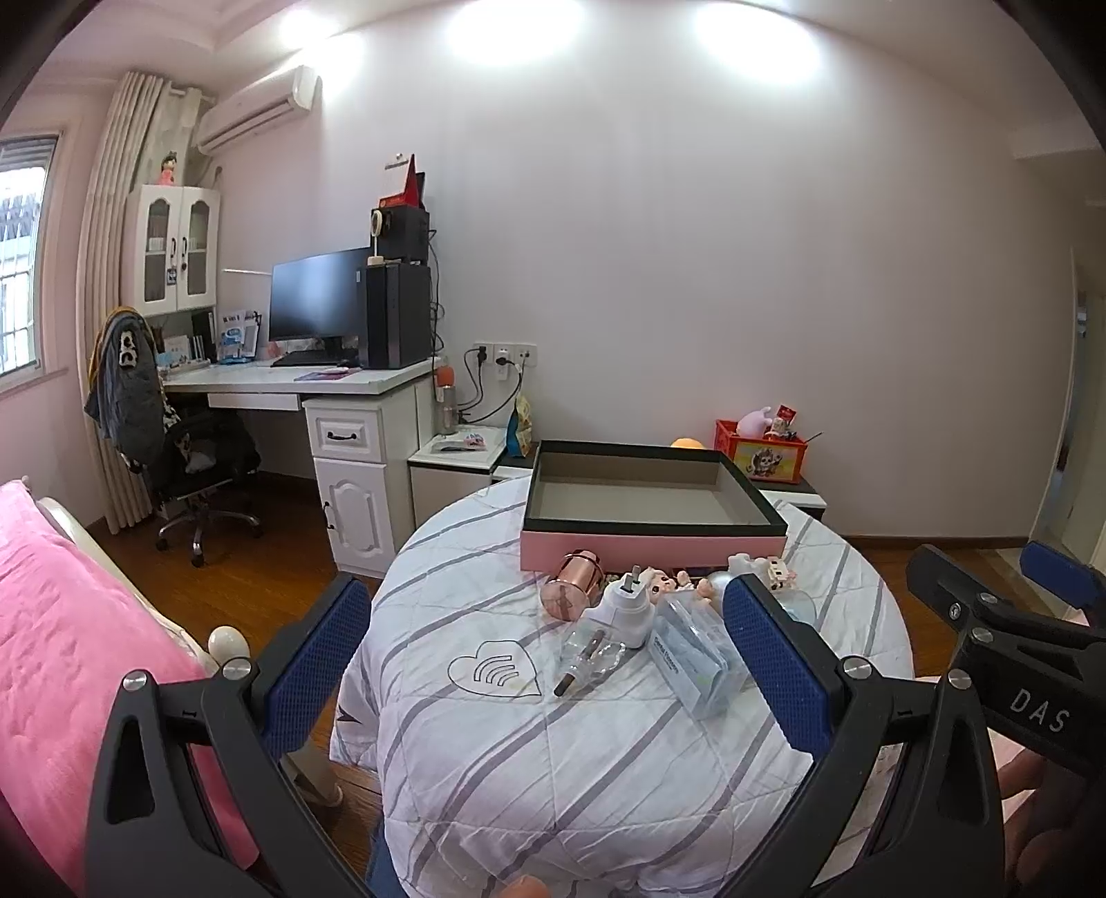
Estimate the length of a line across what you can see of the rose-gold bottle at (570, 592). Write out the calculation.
True span ≈ 6.7 cm
Edge pixels: (552, 617), (598, 557)
Apparent span = sqrt((598 - 552)^2 + (617 - 557)^2) = 76 px
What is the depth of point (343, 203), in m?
1.507
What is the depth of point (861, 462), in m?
1.526
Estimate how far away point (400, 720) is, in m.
0.246
